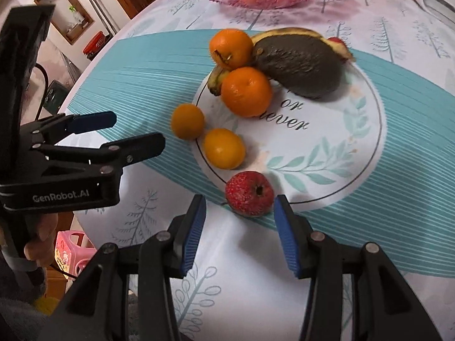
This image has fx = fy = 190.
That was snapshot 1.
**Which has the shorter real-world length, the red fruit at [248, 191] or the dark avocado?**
red fruit

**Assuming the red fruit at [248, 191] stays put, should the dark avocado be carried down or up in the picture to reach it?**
down

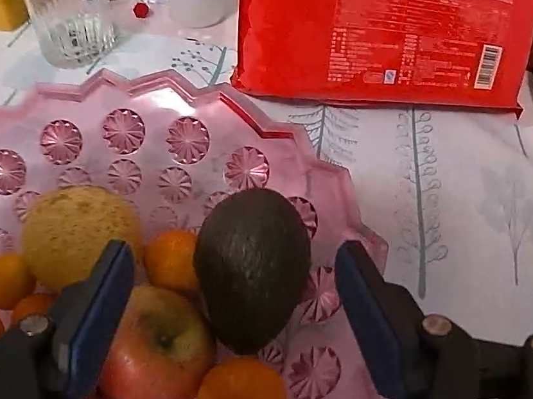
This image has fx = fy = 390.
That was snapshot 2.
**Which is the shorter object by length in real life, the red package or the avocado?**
avocado

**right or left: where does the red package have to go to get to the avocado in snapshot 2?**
left

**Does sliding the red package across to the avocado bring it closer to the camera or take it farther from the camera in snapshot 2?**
closer

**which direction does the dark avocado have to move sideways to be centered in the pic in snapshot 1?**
left

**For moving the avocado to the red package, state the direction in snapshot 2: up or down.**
up

